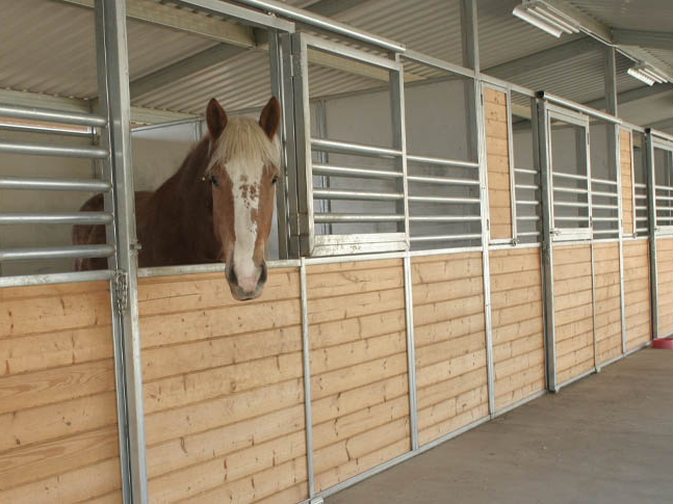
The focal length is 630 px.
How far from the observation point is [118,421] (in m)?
1.96

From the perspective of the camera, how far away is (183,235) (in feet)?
8.39

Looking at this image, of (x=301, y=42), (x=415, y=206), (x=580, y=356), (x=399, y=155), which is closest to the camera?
(x=301, y=42)

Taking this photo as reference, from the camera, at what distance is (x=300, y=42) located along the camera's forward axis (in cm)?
263

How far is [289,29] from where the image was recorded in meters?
2.63

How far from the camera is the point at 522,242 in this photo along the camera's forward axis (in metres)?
4.53

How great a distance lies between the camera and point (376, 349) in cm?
304

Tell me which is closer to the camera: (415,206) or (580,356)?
(415,206)

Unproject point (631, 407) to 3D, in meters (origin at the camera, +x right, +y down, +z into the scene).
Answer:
(1.92, 1.01, 4.05)

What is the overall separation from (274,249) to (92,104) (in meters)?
3.83

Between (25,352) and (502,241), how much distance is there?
308cm

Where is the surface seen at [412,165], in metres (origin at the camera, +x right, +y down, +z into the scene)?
(0.52, -0.59, 4.27)

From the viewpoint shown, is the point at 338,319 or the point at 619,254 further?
the point at 619,254

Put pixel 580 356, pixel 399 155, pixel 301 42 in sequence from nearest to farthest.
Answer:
1. pixel 301 42
2. pixel 399 155
3. pixel 580 356

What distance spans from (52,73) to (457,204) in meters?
4.58

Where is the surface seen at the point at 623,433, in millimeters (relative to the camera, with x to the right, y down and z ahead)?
(1607, 1019, 3496)

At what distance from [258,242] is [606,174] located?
5907 mm

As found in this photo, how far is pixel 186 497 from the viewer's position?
84.4 inches

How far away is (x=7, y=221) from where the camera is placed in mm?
1752

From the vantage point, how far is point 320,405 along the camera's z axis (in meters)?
2.73

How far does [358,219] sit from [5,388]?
161 cm

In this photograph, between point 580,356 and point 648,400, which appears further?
point 580,356

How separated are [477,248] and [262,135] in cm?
209
